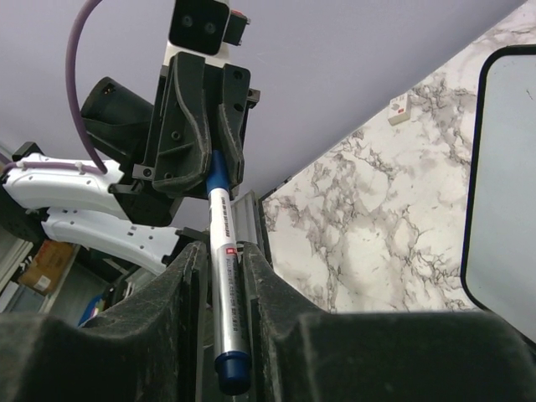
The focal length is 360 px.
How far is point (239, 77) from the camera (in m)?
0.272
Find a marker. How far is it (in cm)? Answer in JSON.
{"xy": [231, 349], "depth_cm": 9.6}
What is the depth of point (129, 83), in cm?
67.1
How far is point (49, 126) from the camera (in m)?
0.709
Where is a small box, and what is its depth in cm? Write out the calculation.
Position in the image: (41, 275)
Opposite edges: (34, 258), (62, 273)
Size in the image = sqrt((62 - 34)^2 + (273 - 258)^2) = 32 px
True size ≈ 18.8 cm
Distance from the camera = focal length * true size / size in the image = 360 * 18.8 / 32 = 211.5 cm
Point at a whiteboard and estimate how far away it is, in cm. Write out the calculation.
Position in the image: (527, 232)
Opposite edges: (526, 48), (526, 336)
Size in the image = 336 - 48 = 288 px
True size ≈ 20.6 cm
Distance from the camera = focal length * true size / size in the image = 360 * 20.6 / 288 = 25.8 cm
